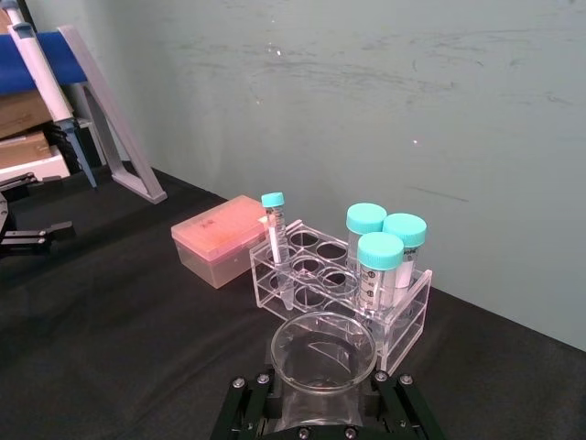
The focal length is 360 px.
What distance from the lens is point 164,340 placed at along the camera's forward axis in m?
0.363

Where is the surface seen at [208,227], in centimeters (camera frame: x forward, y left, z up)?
(43.9, 10.2, -0.9)

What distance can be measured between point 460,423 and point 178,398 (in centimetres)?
23.2

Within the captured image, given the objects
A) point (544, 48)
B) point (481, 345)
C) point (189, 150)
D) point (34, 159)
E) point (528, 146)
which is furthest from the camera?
point (34, 159)

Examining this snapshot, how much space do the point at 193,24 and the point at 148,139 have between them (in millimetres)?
566

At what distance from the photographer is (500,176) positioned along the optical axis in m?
0.563

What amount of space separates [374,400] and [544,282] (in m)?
0.595

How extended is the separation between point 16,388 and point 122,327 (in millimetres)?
100

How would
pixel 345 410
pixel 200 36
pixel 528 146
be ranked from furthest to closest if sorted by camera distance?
pixel 200 36, pixel 528 146, pixel 345 410

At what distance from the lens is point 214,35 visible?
2.831 ft

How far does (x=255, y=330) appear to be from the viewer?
0.366 meters

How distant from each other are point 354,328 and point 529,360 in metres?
0.252

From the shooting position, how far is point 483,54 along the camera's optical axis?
50.7 cm

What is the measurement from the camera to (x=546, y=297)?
59.4cm

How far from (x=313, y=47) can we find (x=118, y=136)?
0.394 m

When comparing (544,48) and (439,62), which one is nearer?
(544,48)

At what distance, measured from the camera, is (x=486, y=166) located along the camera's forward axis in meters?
0.570

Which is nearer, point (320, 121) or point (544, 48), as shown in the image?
point (544, 48)

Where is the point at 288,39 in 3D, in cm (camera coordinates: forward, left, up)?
(72.3, 0.7, 36.4)

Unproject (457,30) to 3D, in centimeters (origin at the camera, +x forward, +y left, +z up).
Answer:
(51.8, -23.9, 27.5)

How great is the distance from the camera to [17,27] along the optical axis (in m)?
0.443

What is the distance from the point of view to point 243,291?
0.414 m
